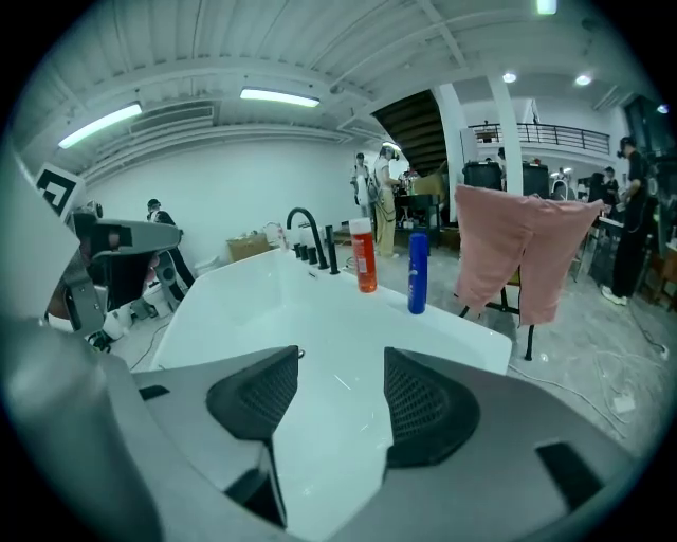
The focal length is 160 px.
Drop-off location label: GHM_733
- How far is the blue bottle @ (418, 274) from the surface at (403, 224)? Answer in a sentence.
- Measured in 3D, the distance from the blue bottle @ (418, 274) to the surface at (403, 224) is 2.37 m.
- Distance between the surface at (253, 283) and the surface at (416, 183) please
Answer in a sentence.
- distance from the surface at (253, 283) to the surface at (416, 183) is roughly 2.65 m
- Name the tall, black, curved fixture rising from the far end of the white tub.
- A faucet.
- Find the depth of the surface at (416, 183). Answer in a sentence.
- The surface at (416, 183) lies at roughly 2.28 m from the camera.
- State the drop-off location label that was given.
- The drop-off location label is GHM_733.
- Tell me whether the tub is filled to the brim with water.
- No, it isn't.
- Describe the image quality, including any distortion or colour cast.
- The image has strong fisheye distortion with dark corners and a cool greenish tint.
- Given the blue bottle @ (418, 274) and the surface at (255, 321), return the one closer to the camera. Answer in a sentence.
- Comparing how far the blue bottle @ (418, 274) and the surface at (255, 321) are from the camera, the nearer is the blue bottle @ (418, 274).
